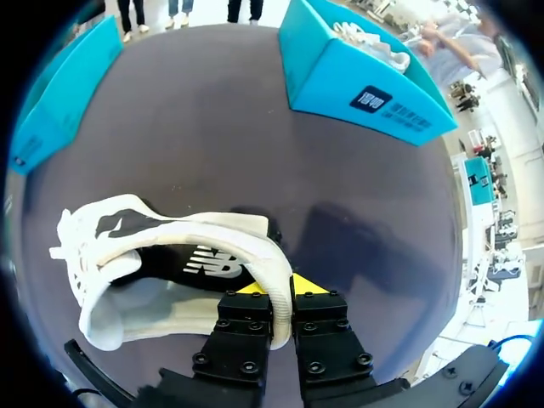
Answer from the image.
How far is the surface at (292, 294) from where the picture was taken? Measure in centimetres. ~9.1 cm
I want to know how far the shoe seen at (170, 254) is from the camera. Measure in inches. ~5.6 in
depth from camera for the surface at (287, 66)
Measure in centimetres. ~24.2 cm
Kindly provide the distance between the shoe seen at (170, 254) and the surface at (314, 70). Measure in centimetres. ~25.7 cm
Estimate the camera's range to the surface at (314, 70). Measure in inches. ~6.5 in
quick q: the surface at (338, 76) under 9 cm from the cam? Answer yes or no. No
